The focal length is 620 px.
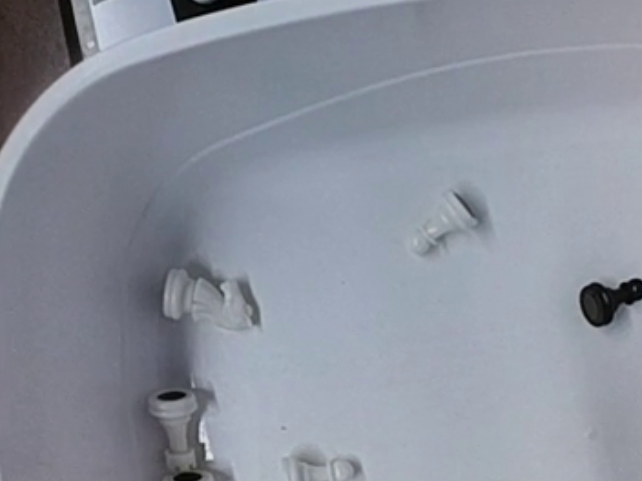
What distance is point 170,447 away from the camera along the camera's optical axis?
8.39 inches

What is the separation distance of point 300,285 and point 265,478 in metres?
0.07

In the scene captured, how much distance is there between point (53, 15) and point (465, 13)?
0.19 metres

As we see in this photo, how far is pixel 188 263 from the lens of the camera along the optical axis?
8.78 inches

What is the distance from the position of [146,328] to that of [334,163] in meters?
0.09

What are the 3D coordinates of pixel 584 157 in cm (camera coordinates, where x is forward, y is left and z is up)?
(20.8, -9.5, 3.0)

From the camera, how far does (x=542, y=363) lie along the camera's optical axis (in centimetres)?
20.4

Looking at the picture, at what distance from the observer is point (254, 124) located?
206 mm

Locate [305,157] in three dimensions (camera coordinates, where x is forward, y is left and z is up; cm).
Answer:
(22.0, 0.6, 2.9)

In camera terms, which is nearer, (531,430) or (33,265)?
(33,265)

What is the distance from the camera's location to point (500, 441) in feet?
0.67

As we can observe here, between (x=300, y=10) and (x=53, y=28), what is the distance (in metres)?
0.15

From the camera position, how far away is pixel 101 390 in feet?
0.64

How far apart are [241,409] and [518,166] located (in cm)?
13.2

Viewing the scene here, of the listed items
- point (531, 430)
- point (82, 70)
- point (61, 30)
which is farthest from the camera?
point (61, 30)

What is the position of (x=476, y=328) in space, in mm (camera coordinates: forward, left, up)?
(208, -53, -31)

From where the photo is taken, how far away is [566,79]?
188mm

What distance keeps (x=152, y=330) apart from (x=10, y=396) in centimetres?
6.7

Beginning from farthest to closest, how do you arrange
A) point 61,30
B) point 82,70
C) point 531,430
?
point 61,30 → point 531,430 → point 82,70

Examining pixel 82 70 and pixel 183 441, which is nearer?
pixel 82 70

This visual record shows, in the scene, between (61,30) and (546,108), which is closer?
(546,108)

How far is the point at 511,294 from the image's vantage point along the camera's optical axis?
208 mm

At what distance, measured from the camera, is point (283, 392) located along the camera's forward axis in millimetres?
215
